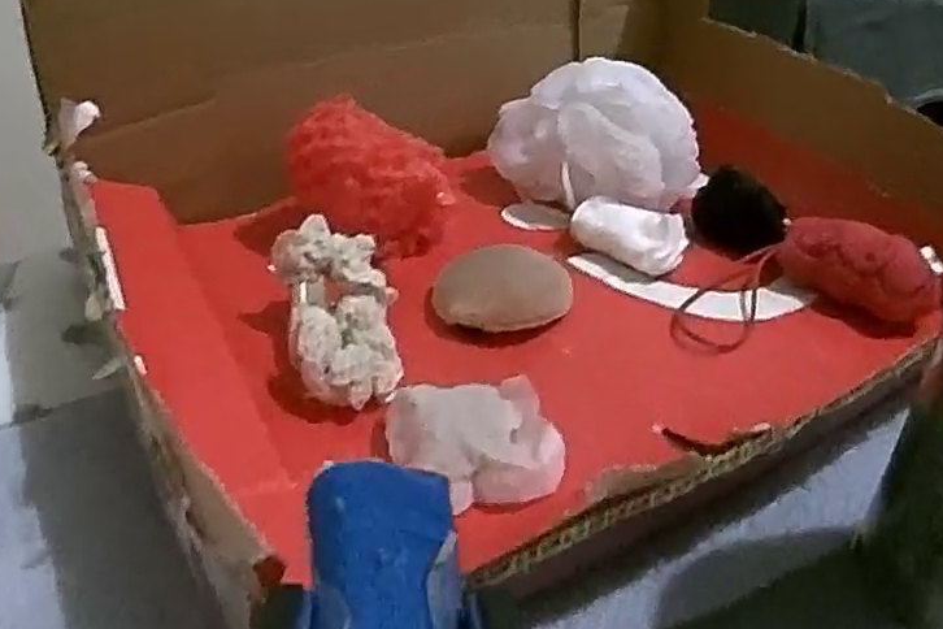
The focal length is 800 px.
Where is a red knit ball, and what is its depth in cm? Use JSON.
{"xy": [382, 183], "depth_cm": 30.7}
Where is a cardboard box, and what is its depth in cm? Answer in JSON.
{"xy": [433, 13], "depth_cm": 36.2}
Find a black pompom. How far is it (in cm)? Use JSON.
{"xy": [735, 212], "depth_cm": 32.5}
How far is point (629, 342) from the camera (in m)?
0.283
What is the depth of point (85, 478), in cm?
24.5
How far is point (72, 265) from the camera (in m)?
0.353
